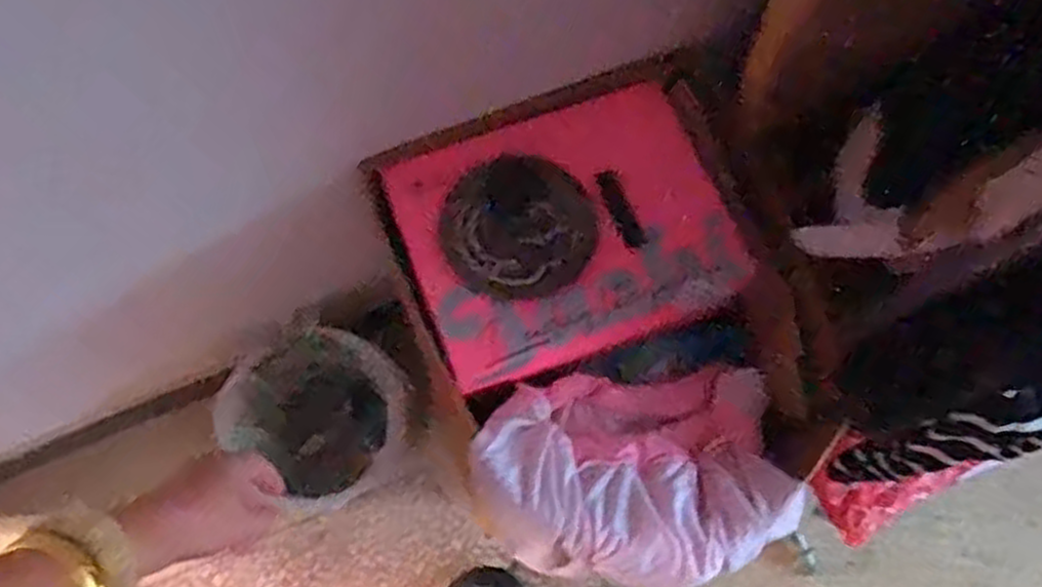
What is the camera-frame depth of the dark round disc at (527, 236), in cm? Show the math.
Opposite edges: (437, 227), (598, 227)
Real size across the line of sight ≈ 15.1 cm
Apparent size = 598 - 437 = 161 px
Focal length ≈ 810 px
Depth = focal length · real size / apparent size = 810 · 15.1 / 161 = 76.0 cm
